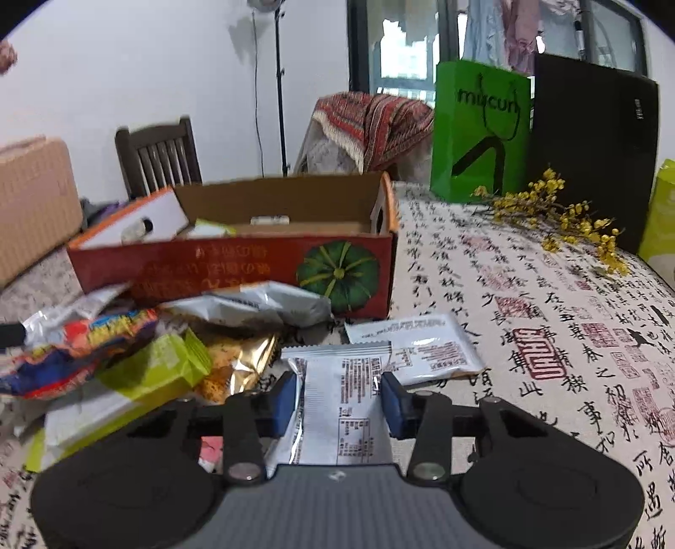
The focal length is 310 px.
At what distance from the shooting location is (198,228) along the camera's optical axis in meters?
0.349

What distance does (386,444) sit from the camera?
11.7cm

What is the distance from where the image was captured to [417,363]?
7.40 inches

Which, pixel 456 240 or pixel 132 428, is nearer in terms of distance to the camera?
pixel 132 428

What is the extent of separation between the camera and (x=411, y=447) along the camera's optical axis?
0.459 feet

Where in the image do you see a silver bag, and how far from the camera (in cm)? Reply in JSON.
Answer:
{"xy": [262, 306], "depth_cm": 18.3}

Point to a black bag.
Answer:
[591, 139]

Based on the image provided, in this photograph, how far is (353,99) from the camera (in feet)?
3.393

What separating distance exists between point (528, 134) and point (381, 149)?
2.102ft

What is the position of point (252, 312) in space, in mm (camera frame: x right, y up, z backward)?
(-50, -4, -181)

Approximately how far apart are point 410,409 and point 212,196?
0.430 metres

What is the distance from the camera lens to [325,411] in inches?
5.09

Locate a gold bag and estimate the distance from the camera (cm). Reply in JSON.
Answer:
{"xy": [236, 363], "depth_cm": 17.7}

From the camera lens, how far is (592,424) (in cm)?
13.9

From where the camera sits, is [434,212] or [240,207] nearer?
[240,207]

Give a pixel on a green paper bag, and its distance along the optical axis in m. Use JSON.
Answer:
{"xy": [481, 127], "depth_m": 0.430}

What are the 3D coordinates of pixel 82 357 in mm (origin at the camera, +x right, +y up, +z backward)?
(-144, -29, -132)

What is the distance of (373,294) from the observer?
0.224 m

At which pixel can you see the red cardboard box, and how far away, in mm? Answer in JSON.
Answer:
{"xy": [236, 266], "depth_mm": 221}

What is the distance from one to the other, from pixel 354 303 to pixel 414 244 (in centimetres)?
16.8

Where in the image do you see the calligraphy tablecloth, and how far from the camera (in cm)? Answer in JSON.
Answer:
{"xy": [549, 338], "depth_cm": 21.1}

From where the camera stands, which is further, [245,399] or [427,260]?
[427,260]

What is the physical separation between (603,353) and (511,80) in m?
0.476
